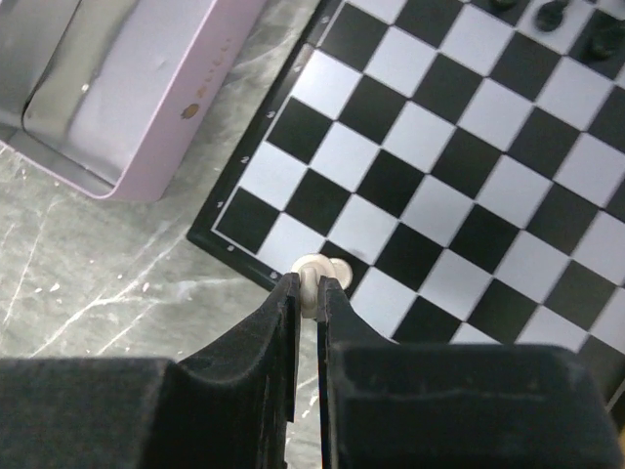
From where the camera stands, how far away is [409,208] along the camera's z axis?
0.816 ft

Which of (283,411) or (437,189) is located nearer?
(283,411)

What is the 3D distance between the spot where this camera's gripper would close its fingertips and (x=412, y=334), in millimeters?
125

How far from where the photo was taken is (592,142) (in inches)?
9.17

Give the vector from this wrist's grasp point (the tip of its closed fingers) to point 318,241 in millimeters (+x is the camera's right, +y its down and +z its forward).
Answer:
(4, -14, 108)

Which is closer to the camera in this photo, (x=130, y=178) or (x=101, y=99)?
(x=130, y=178)

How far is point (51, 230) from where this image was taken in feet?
0.990

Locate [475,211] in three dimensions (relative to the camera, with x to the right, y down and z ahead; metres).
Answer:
(0.095, -0.013, 0.243)

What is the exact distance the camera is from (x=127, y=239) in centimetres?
29.4

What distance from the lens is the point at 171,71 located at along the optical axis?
285mm

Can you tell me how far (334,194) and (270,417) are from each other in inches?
7.10

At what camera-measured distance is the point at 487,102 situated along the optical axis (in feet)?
0.789

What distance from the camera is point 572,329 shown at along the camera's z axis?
0.238m

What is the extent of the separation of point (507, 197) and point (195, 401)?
234 millimetres

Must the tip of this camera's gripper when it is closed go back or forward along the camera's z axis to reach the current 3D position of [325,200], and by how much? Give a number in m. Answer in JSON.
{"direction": "forward", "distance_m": 0.107}

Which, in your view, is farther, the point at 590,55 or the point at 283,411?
the point at 590,55

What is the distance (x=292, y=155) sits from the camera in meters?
0.258

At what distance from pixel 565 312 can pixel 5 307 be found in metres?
0.373

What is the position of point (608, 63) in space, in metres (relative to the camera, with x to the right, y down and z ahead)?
(0.168, -0.097, 0.230)

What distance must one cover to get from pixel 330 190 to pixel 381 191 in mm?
30

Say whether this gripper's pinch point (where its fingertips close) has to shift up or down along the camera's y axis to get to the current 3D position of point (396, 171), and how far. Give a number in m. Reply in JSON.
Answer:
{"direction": "up", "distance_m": 0.055}

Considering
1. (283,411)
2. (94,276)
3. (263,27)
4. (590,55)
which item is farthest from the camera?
(94,276)

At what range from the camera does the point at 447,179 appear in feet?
0.804

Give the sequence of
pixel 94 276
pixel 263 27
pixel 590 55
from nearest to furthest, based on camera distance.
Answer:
pixel 590 55 < pixel 263 27 < pixel 94 276

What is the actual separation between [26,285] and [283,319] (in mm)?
274

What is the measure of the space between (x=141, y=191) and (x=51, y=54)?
0.124 m

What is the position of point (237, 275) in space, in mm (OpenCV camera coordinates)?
(-49, 27, 283)
